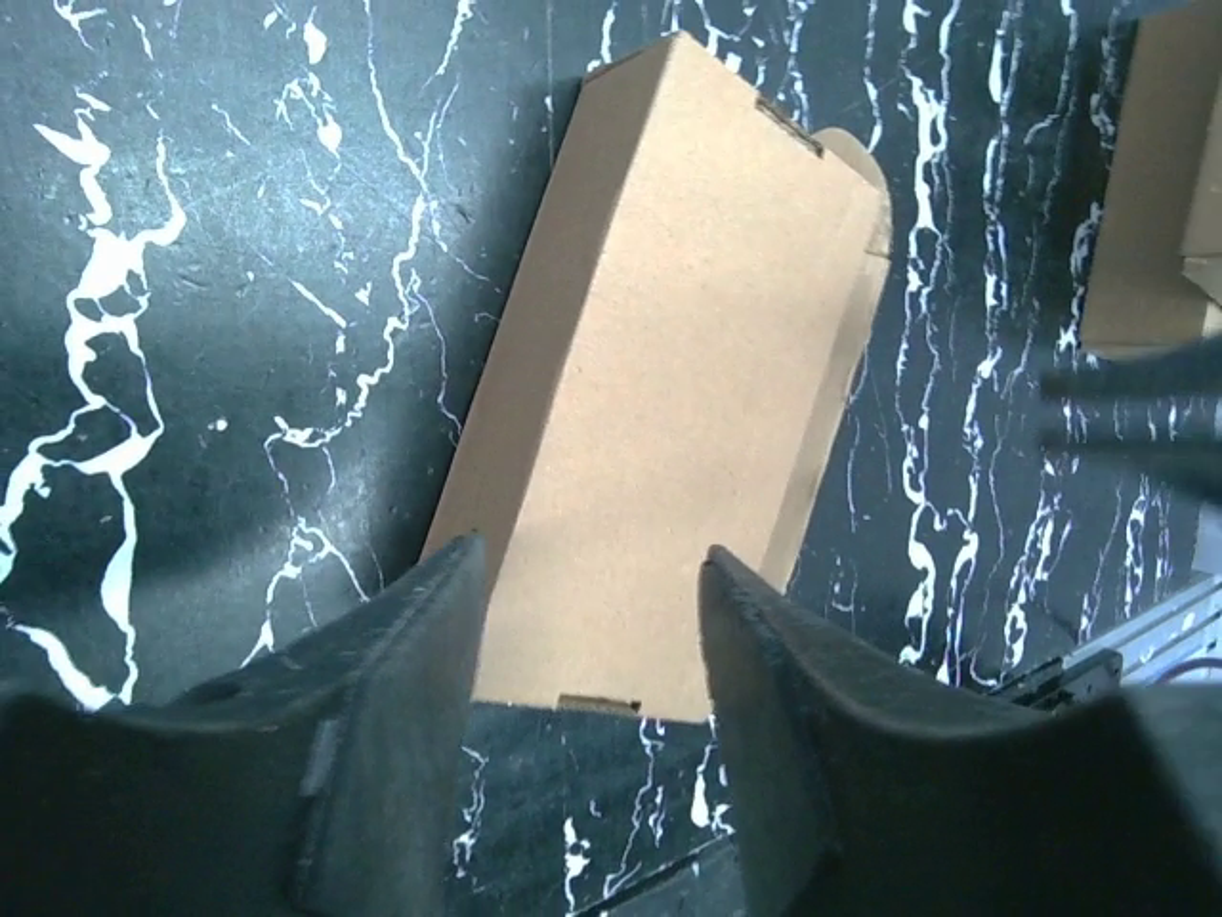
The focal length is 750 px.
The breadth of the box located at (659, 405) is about 11.6 cm.
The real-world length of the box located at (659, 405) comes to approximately 17.5 cm.
